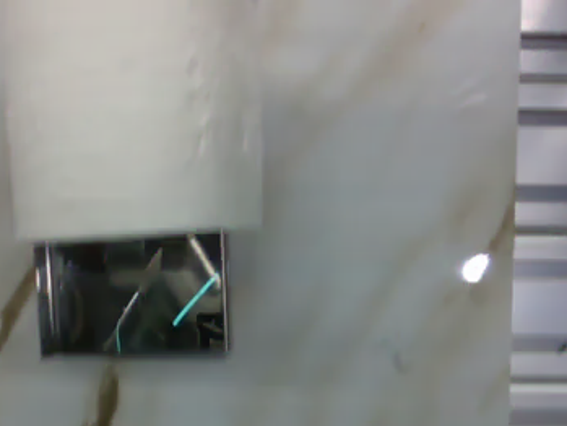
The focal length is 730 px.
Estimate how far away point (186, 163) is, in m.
0.292
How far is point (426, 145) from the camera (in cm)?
39.4
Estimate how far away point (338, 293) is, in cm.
39.8
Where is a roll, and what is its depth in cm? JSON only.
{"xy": [135, 139], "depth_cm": 28.6}
